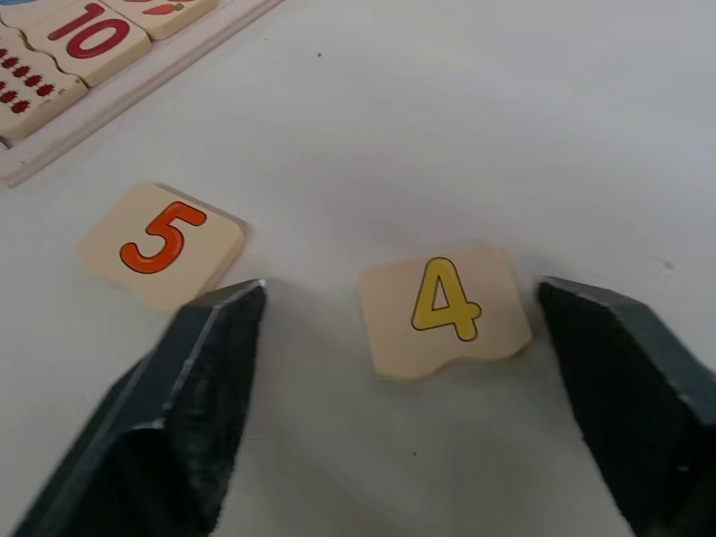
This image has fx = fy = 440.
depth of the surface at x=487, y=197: 11.3 cm.
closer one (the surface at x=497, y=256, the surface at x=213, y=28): The surface at x=497, y=256.
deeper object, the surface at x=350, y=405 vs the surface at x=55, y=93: The surface at x=55, y=93.
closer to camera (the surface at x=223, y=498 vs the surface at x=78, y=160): The surface at x=223, y=498.
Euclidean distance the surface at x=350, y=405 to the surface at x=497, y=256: 4.8 cm.
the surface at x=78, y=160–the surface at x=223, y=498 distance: 10.3 cm.
